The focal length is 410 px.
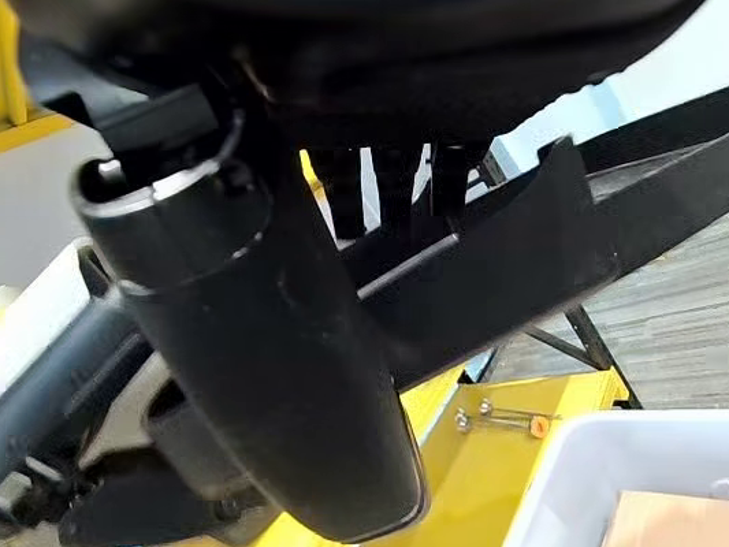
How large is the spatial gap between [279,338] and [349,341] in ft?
0.040

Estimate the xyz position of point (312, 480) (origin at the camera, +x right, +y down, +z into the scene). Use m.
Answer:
(-0.010, 0.038, 0.073)

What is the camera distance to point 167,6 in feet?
0.144

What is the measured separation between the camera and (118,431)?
152 millimetres

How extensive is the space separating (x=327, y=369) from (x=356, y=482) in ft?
0.094

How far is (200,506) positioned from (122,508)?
3.0 cm

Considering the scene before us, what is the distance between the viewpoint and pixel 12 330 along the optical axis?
0.132 meters

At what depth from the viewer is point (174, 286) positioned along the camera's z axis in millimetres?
53

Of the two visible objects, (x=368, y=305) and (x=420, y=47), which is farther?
(x=368, y=305)

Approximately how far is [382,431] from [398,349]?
0.022 m

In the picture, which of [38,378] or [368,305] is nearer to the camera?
[368,305]

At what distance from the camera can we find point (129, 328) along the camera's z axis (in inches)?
5.05

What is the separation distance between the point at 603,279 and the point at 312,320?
8.6cm

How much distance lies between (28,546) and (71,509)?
4.4 cm

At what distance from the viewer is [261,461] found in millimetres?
68

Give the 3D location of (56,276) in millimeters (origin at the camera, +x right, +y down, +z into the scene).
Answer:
(-106, 1, 139)

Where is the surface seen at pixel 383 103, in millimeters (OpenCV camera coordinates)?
(3, -24, 60)

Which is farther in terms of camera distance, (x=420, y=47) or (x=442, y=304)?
(x=442, y=304)

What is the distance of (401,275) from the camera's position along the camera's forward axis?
0.090 metres

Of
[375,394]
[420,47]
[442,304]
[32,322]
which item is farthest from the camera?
[32,322]

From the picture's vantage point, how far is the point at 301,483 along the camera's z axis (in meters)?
0.073

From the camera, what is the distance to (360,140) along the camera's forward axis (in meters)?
0.074

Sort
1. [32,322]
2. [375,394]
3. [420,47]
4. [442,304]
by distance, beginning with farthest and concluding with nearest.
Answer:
[32,322] → [442,304] → [375,394] → [420,47]
